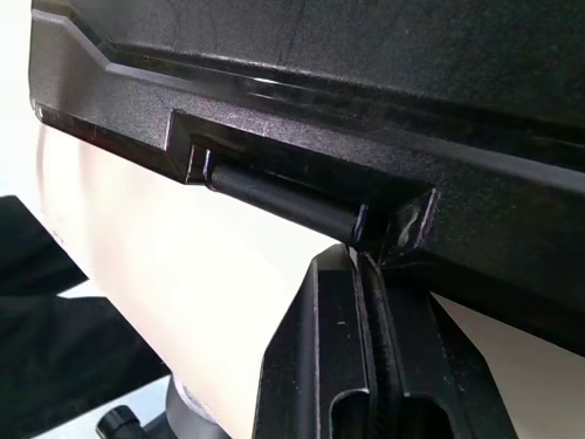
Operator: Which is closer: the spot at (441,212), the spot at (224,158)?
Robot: spot at (441,212)
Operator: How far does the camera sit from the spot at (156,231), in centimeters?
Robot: 15.3
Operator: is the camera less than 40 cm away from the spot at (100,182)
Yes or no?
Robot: Yes.
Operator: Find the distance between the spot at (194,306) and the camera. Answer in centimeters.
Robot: 14.4
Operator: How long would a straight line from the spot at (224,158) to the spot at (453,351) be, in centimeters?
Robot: 5.4
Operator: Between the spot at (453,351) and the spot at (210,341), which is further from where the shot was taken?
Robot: spot at (210,341)
